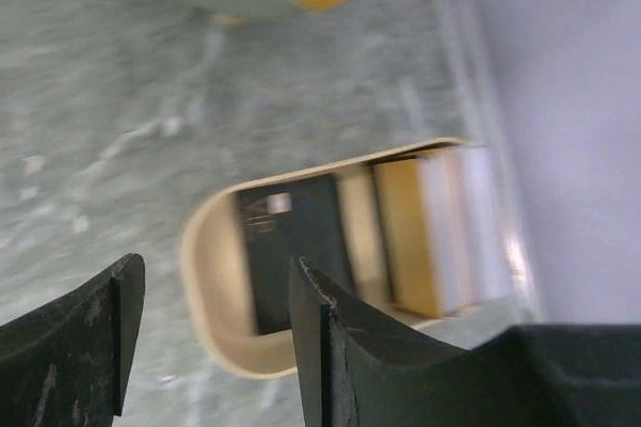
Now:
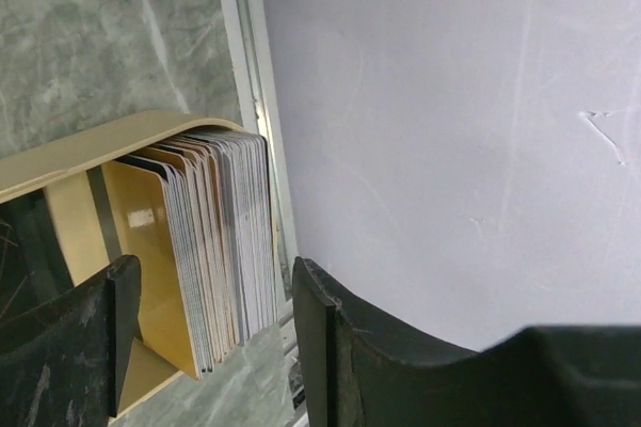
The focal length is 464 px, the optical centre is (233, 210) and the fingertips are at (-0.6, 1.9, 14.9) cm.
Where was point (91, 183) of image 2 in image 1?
[372, 178]
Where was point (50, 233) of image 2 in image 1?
[343, 208]
